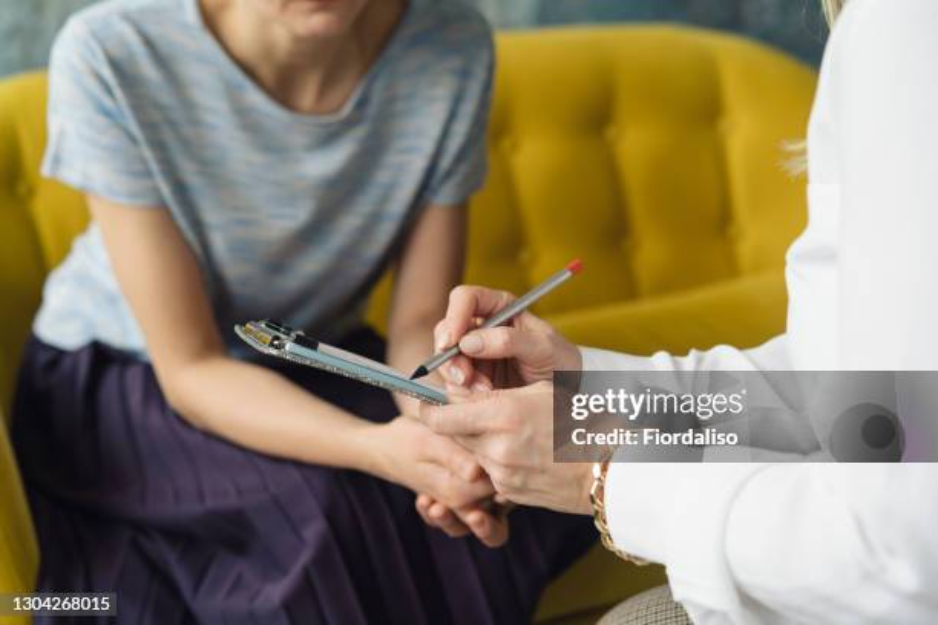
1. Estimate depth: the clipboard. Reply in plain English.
The camera is 1.29 m from the clipboard.
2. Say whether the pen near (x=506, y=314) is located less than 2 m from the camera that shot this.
yes
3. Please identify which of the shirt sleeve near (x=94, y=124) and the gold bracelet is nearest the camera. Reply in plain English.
The gold bracelet, by the look of it.
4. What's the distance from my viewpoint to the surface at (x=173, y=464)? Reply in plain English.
I'd estimate 1.57 m.
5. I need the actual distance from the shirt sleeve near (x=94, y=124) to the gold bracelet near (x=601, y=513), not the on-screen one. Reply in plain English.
They're about 0.62 m apart.
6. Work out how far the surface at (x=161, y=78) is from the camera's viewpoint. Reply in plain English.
Estimated at 1.57 m.
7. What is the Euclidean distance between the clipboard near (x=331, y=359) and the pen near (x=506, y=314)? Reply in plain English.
Around 0.15 m, point to point.
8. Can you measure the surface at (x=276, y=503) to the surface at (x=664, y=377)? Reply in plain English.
It's about 0.37 m.
